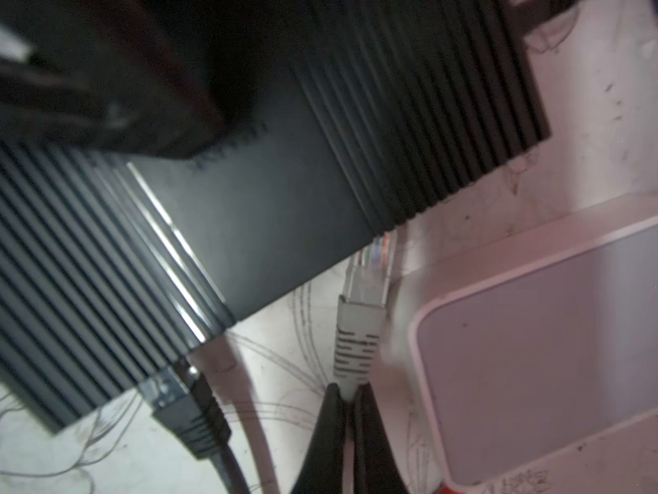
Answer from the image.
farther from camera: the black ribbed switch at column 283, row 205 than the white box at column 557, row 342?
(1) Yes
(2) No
2
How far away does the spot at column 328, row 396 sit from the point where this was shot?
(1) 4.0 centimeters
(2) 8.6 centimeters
2
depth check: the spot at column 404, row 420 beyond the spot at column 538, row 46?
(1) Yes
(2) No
1
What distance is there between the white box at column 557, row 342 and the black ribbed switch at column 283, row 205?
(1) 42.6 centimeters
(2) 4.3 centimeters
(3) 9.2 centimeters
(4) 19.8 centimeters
3
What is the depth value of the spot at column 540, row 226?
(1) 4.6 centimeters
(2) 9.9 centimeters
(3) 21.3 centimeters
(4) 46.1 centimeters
2
